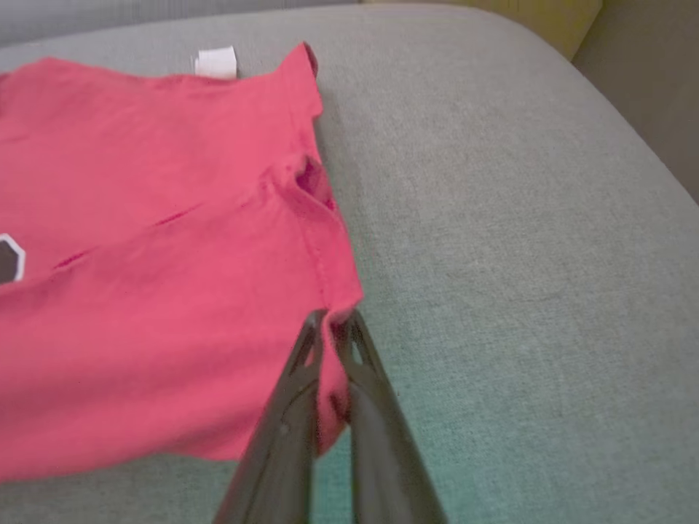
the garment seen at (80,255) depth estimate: 5.8 inches
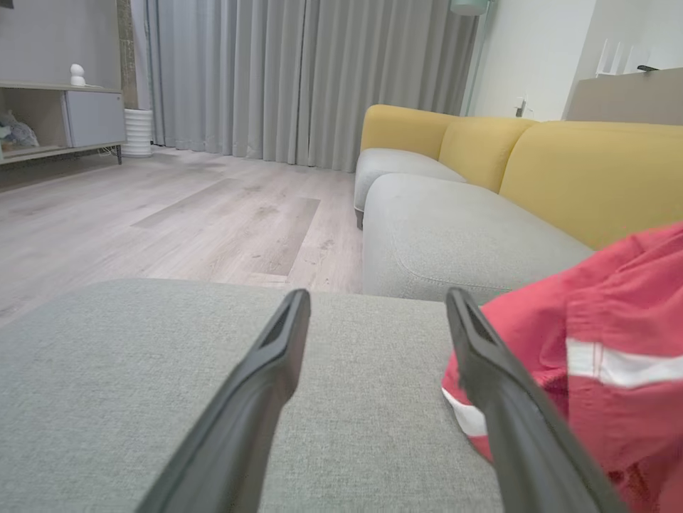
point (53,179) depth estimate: 80.6 inches
